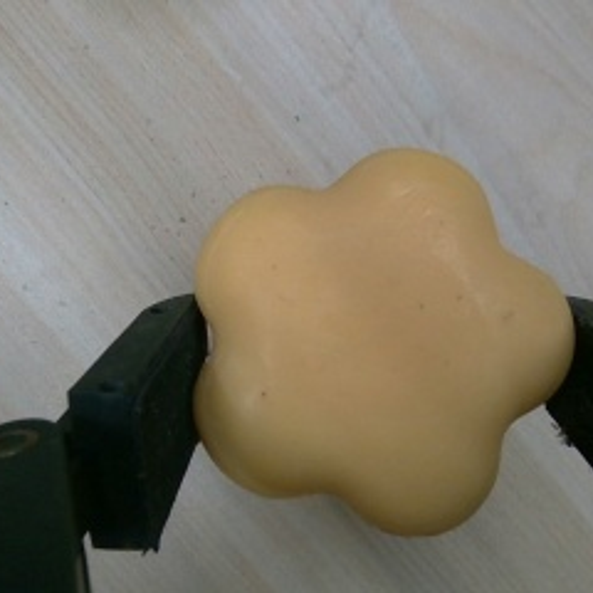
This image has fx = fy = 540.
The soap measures 52 mm across.
